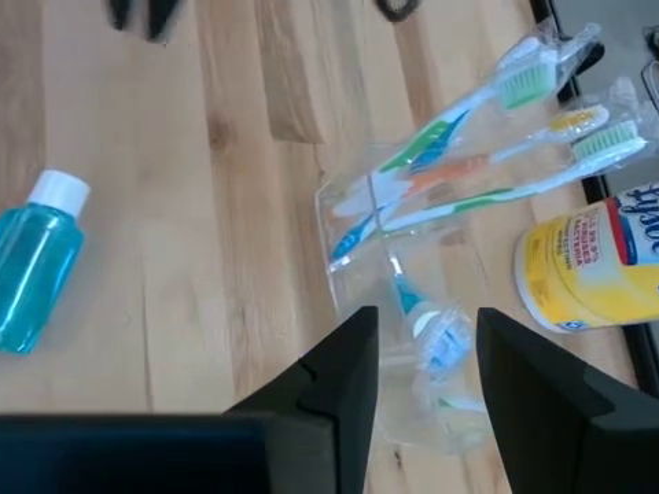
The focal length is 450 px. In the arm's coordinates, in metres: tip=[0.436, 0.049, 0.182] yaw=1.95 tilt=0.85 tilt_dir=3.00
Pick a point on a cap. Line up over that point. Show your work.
Cap: at (61, 191)
Where the gripper would land: (242, 375)
Gap right in the picture ≈ -0.107 m
Gap up in the picture ≈ 0.083 m
Picture right, in the arm's axes = (cos(yaw), sin(yaw)) = (cos(1.95), sin(1.95)) = (-0.370, 0.929)
Picture up, in the arm's axes = (-sin(yaw), cos(yaw)) = (-0.929, -0.370)
Move = gap right × picture right + gap up × picture up = -0.107 × (-0.370, 0.929) + 0.083 × (-0.929, -0.370) = (-0.038, -0.130) m
Target = tip + move = (0.436, 0.049) + (-0.038, -0.130) = (0.398, -0.081) m
Length of the move = √((-0.038)² + (-0.130)²) = 0.135 m
Already lined up (within 0.02 m)? 0.135 ≥ 0.02, so no
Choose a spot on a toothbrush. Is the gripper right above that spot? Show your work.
Toothbrush: at (615, 143)
Where the gripper would land: (242, 375)
Gap right in the picture ≈ 0.121 m
Gap up in the picture ≈ 0.100 m
Picture right, in the arm's axes = (cos(yaw), sin(yaw)) = (cos(1.95), sin(1.95)) = (-0.370, 0.929)
Picture up, in the arm's axes = (-sin(yaw), cos(yaw)) = (-0.929, -0.370)
Move = gap right × picture right + gap up × picture up = 0.121 × (-0.370, 0.929) + 0.100 × (-0.929, -0.370) = (-0.138, 0.075) m
Target = tip + move = (0.436, 0.049) + (-0.138, 0.075) = (0.298, 0.124) m
Length of the move = √((-0.138)² + 0.075²) = 0.157 m
Lined up (within 0.02 m)? 0.157 ≥ 0.02, so no
